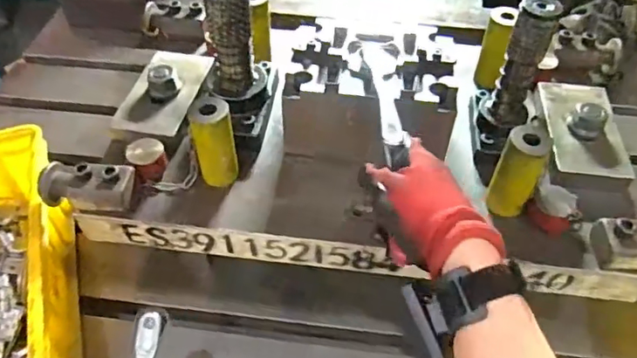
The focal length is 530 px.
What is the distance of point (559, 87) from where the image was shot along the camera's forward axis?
66.0cm

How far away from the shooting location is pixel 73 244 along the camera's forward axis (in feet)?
2.192

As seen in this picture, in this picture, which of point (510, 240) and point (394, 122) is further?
point (510, 240)

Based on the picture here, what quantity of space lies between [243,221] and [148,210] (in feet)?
0.328

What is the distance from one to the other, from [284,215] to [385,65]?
7.47 inches

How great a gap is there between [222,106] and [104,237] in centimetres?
19.9

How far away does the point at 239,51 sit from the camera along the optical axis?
57.1 centimetres

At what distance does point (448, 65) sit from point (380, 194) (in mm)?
231

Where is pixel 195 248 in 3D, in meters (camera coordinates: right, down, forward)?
(-0.131, 0.074, 0.565)

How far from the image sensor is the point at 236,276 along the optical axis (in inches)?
26.07

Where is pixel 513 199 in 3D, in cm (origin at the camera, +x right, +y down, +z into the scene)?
(19.8, 2.1, 53.5)

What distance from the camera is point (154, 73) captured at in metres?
0.622

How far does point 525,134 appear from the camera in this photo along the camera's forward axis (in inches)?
19.77

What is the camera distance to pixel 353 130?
21.94 inches

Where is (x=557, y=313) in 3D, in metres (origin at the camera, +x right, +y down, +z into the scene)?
(0.299, 0.169, 0.660)

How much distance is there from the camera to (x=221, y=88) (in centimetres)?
61.4

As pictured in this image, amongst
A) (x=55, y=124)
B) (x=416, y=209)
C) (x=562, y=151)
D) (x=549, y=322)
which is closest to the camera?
(x=416, y=209)

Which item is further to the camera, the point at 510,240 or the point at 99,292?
the point at 99,292

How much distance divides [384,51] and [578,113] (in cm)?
23.4

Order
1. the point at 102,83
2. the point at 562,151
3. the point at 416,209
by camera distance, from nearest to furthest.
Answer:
the point at 416,209 < the point at 562,151 < the point at 102,83

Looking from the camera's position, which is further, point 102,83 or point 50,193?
point 102,83

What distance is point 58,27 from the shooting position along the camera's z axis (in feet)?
3.280

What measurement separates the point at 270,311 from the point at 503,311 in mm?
394
